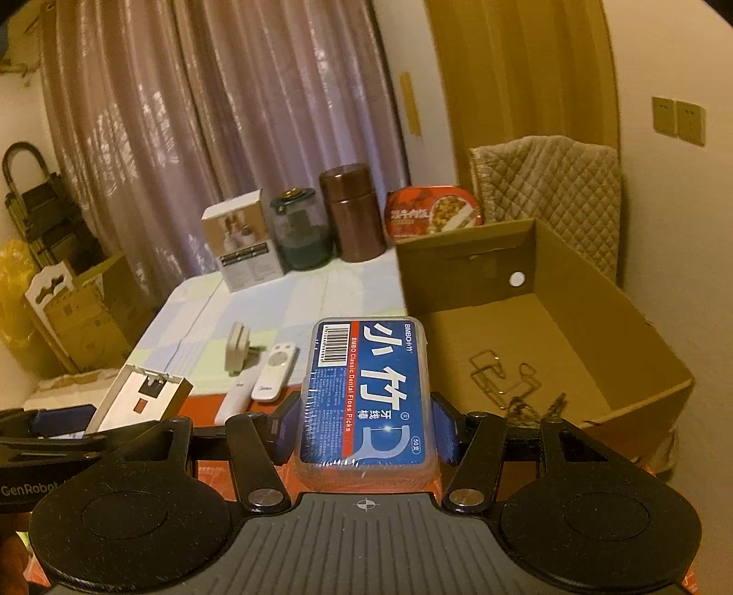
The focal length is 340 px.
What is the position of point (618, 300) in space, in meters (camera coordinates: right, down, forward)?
(0.249, -0.017, 0.269)

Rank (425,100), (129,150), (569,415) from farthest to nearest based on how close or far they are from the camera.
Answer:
(129,150), (425,100), (569,415)

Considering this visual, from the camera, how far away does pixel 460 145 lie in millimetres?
687

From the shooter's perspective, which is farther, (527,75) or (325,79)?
(325,79)

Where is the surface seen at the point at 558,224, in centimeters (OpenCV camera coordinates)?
(47.3, -22.7, 72.0)

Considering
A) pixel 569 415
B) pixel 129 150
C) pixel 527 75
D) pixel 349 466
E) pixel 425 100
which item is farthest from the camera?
pixel 129 150

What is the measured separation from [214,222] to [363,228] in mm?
312

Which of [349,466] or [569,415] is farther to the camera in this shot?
[569,415]

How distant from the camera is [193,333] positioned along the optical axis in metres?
0.63

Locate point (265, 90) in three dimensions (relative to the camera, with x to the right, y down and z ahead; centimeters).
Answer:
(-44.8, -102.3, 125.9)

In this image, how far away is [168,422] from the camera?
0.08m

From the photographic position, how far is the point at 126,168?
4.453 feet

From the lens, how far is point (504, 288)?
0.50m

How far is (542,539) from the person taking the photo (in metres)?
0.04

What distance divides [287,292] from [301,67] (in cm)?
117.1

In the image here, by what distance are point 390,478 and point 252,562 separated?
0.07 meters

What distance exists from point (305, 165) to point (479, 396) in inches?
54.68

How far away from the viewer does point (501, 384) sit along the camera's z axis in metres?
0.38

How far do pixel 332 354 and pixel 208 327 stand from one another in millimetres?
587

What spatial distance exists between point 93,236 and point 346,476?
2264mm

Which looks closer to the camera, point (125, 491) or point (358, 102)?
point (125, 491)

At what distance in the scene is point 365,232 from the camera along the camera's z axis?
27.52 inches

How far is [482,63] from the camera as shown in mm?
574
